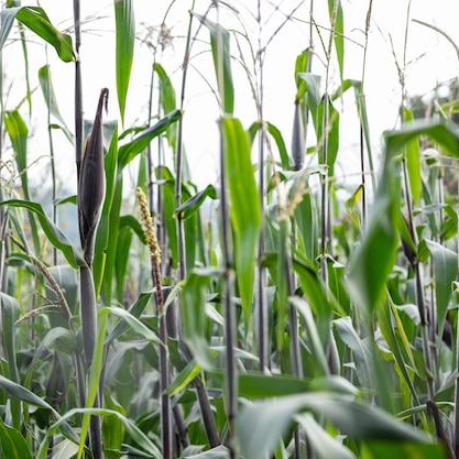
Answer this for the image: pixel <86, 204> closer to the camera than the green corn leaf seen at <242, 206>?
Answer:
no
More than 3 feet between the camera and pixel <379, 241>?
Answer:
yes
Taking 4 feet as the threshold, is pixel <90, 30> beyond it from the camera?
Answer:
yes
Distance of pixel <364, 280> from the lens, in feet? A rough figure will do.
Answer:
5
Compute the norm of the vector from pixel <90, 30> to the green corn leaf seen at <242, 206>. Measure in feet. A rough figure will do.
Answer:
3
